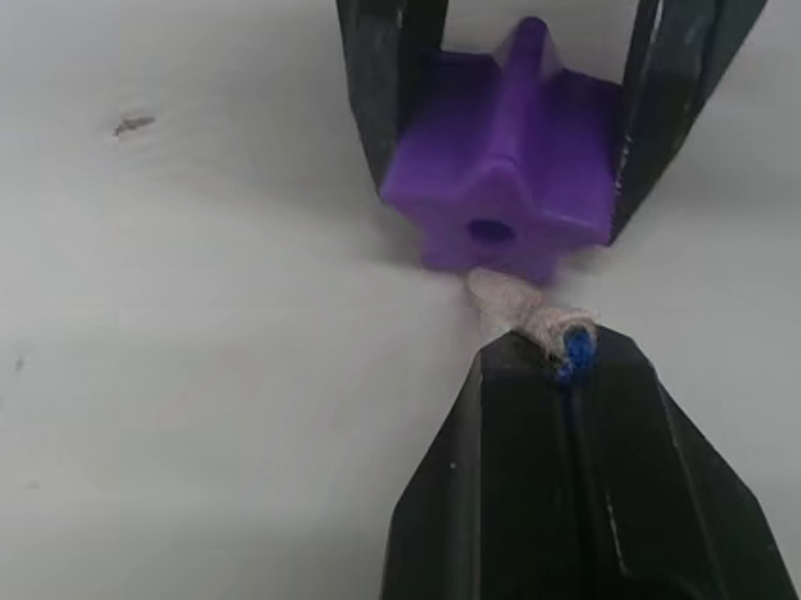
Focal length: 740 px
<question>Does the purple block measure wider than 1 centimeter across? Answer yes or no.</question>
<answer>Yes.</answer>
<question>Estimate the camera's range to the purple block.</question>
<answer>I'd say 9.8 centimeters.</answer>
